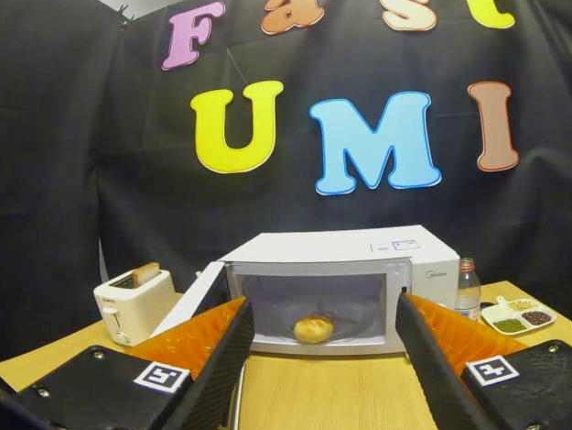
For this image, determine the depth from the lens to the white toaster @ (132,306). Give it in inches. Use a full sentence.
The white toaster @ (132,306) appears at a camera distance of 20.6 in.
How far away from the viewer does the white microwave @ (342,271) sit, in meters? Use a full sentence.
Relative to the camera, the white microwave @ (342,271) sits at a depth of 0.441 m.
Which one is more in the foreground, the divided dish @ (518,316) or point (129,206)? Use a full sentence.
Between the divided dish @ (518,316) and point (129,206), the one more in the foreground is the divided dish @ (518,316).
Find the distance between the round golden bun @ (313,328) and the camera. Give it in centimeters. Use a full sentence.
The distance from the camera to the round golden bun @ (313,328) is 51.7 cm.
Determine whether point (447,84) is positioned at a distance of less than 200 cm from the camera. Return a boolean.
true
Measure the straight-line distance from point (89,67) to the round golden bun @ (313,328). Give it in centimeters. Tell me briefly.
Point (89,67) and the round golden bun @ (313,328) are 128.7 cm apart.
